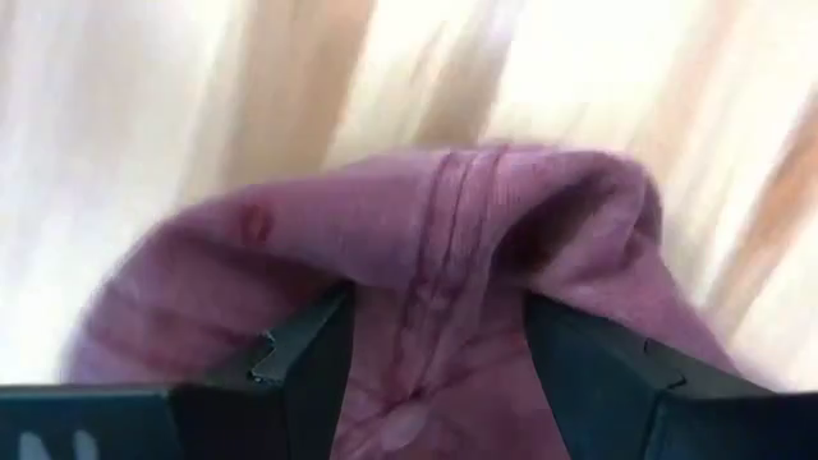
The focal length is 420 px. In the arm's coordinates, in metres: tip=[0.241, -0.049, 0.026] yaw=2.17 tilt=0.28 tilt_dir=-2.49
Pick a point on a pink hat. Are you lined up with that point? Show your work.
Pink hat: at (435, 243)
Going straight down, the gripper lands at: (450, 306)
Offset right in the picture ≈ -0.004 m
Offset up in the picture ≈ 0.017 m
Picture right, in the arm's axes = (cos(yaw), sin(yaw)) = (cos(2.17), sin(2.17)) = (-0.564, 0.826)
Picture up, in the arm's axes = (-sin(yaw), cos(yaw)) = (-0.826, -0.564)
Move = offset right × picture right + offset up × picture up = -0.004 × (-0.564, 0.826) + 0.017 × (-0.826, -0.564) = (-0.012, -0.013) m
Goal = tip + move = (0.241, -0.049) + (-0.012, -0.013) = (0.229, -0.062) m
Length of the move = √((-0.012)² + (-0.013)²) = 0.018 m
Lined up (within 0.02 m)? 0.018 < 0.02, so yes
